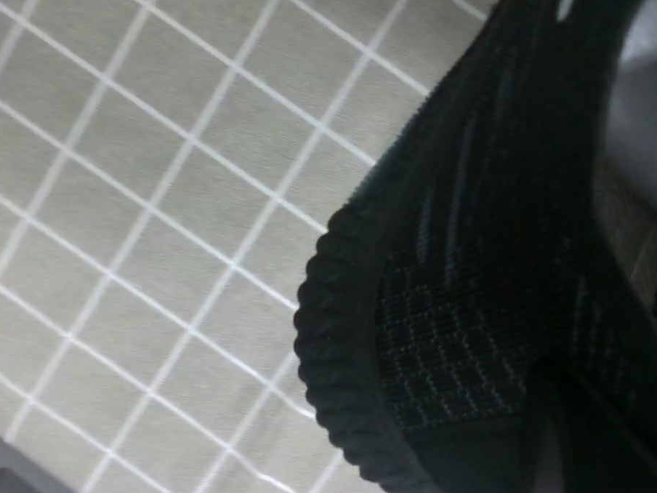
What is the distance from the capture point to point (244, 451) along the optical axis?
33.2 cm

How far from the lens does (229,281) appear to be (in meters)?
0.324

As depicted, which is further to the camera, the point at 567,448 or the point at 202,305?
the point at 202,305

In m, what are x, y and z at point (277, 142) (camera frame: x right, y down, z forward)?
(-0.025, -0.050, 0.320)

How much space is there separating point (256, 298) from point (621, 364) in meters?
0.238

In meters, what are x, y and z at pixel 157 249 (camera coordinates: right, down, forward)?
(-0.084, 0.001, 0.324)

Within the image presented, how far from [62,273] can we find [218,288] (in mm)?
79

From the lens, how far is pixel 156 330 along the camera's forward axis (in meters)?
0.328

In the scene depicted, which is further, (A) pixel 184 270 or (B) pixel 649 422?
(A) pixel 184 270

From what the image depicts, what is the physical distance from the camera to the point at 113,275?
0.326m

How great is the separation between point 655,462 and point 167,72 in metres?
0.290

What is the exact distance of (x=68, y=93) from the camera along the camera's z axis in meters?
0.329

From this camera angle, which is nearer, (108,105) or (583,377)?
(583,377)

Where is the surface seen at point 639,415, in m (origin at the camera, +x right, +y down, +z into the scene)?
(0.043, 0.023, 0.092)

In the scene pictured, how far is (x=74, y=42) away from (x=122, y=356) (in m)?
0.158

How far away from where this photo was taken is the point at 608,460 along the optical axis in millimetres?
85

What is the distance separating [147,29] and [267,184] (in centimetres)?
9.5

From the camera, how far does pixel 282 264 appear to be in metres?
0.321

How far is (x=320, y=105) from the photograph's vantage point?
1.039 feet

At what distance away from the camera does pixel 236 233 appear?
12.71 inches

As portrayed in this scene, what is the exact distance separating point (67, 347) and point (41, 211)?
0.070 meters
